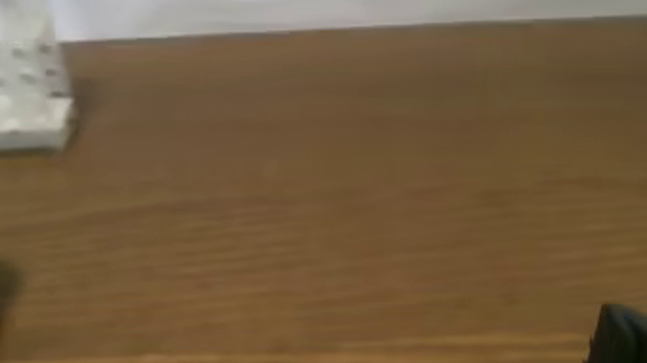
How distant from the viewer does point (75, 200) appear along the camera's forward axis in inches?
15.94

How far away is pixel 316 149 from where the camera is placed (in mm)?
453

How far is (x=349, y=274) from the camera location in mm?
353

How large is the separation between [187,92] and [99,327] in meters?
0.253

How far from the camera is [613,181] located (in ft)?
1.386

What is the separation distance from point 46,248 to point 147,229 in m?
0.060

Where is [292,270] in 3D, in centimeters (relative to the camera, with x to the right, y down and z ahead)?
(-1.8, 5.0, 35.6)

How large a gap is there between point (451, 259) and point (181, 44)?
0.363m

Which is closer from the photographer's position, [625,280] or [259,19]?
[625,280]

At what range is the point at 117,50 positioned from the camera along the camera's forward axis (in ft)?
1.926

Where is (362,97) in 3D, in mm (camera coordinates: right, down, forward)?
(31, -69, 512)

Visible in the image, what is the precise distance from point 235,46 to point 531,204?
1.058 feet

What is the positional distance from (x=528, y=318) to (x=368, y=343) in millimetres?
84

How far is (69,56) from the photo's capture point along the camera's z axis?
579 mm

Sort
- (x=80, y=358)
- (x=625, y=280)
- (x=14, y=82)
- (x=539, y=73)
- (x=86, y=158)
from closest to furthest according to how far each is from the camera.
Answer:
(x=80, y=358) < (x=625, y=280) < (x=14, y=82) < (x=86, y=158) < (x=539, y=73)

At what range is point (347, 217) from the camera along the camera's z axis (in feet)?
1.288

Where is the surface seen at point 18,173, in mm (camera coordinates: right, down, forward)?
(-216, -5, 428)

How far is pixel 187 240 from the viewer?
37.4cm

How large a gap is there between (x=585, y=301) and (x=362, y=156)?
6.84 inches

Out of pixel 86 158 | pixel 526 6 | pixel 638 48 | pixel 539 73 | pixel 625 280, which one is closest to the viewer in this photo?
pixel 625 280

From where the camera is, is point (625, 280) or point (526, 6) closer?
point (625, 280)

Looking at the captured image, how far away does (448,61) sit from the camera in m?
0.565

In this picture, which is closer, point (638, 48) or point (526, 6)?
point (638, 48)
